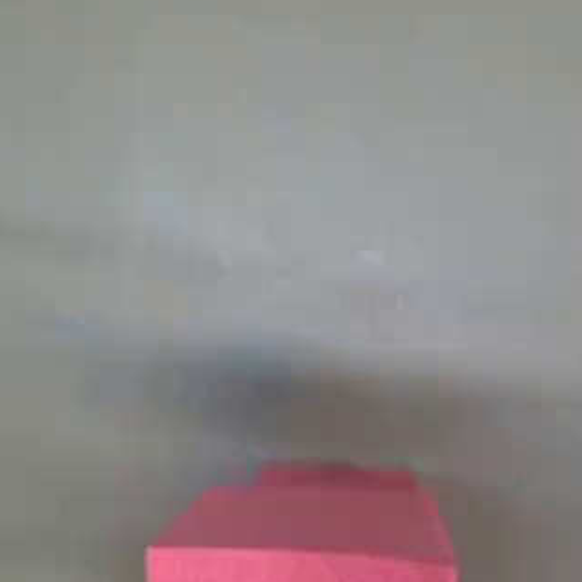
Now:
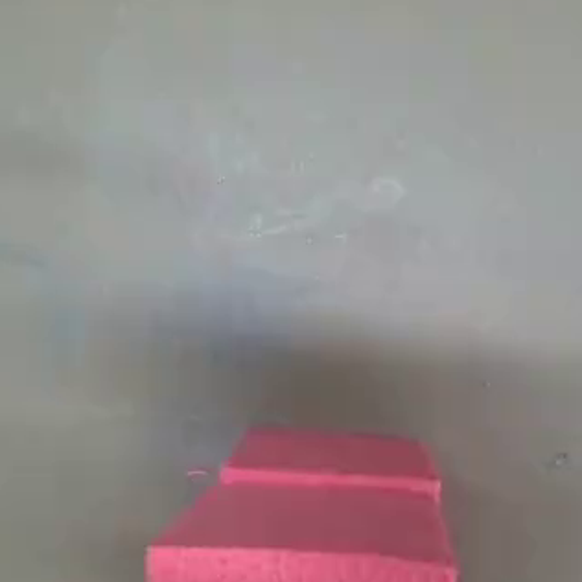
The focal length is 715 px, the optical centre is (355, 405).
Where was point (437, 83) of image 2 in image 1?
[403, 168]
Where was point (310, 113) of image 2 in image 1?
[300, 196]
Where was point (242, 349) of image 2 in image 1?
[251, 393]
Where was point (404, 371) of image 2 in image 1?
[388, 405]
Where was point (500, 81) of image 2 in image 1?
[455, 164]
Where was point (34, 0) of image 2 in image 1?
[68, 115]
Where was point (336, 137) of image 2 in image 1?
[322, 215]
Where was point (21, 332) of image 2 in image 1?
[63, 388]
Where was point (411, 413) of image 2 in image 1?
[396, 441]
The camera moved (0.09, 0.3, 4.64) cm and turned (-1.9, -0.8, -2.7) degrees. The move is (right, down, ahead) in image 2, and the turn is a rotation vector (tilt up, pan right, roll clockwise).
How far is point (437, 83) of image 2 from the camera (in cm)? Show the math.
Same point in image 1: (403, 168)
Lens distortion: small
With the camera's turn undone = (403, 168) rotated by (1.9, 0.8, 2.7) degrees = (425, 144)
Parallax in y = 144 - 83 = 61 px
Pixels from centre = 144 - 405 = -261 px
Depth = (focal length · move down - pixels from centre · move ahead) / parallax = (715 · 0.3 - (-261) · 4.64) / 61 = (214.5 - (-1211.04)) / 61 = 1425.54 / 61 = 23.4 cm
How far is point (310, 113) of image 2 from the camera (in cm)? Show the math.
Same point in image 1: (300, 196)
Lens distortion: small
With the camera's turn undone = (300, 196) rotated by (1.9, 0.8, 2.7) degrees = (320, 168)
Parallax in y = 168 - 113 = 55 px
Pixels from centre = 168 - 405 = -237 px
Depth = (focal length · move down - pixels from centre · move ahead) / parallax = (715 · 0.3 - (-237) · 4.64) / 55 = (214.5 - (-1099.68)) / 55 = 1314.18 / 55 = 23.9 cm
